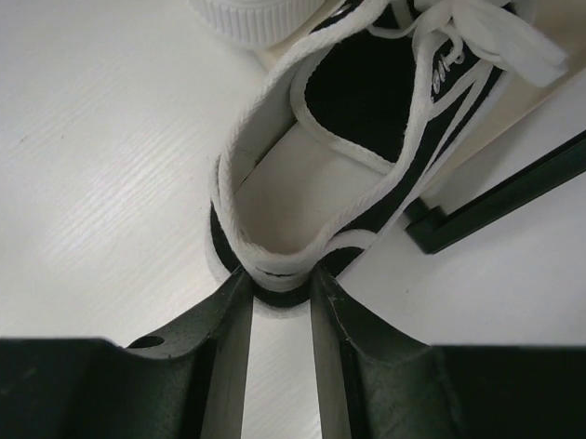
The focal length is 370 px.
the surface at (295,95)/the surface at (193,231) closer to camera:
surface at (295,95)
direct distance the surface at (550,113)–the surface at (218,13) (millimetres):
221
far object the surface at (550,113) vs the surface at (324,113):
surface at (550,113)
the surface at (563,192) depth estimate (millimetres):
236
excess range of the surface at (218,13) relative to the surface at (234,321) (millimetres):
113
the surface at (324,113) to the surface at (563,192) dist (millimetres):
182
